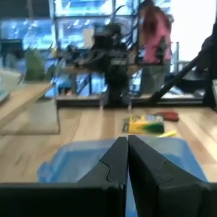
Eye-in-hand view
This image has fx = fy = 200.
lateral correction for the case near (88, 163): Left.
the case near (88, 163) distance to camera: 42 centimetres.
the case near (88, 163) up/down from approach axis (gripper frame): Down by 20 centimetres.
